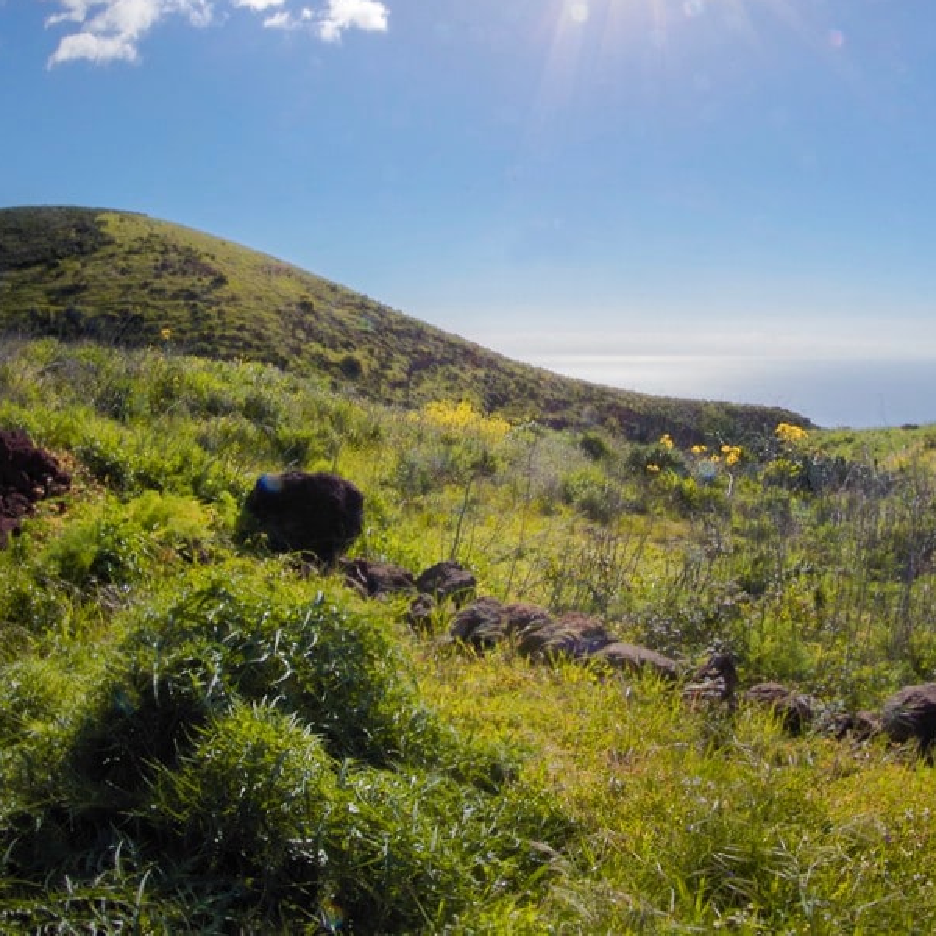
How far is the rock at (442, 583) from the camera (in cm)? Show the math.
Opposite edges: (415, 580), (477, 580)
Physical size: about 41.0 cm
Apparent size = 477 - 415 = 62 px
Focal length: about 1040 px
Distance = focal length * physical size / apparent size = 1040 * 41.0 / 62 = 687.7 cm
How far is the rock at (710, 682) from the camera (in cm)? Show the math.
Opposite edges: (683, 687), (737, 687)
Physical size: about 27.0 cm
Apparent size = 737 - 683 = 54 px
Distance = focal length * physical size / apparent size = 1040 * 27.0 / 54 = 520.0 cm
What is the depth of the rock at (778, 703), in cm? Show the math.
Opposite edges: (744, 689), (810, 728)
Physical size: about 37.8 cm
Apparent size = sqrt((810 - 744)^2 + (728 - 689)^2) = 77 px
Distance = focal length * physical size / apparent size = 1040 * 37.8 / 77 = 510.5 cm
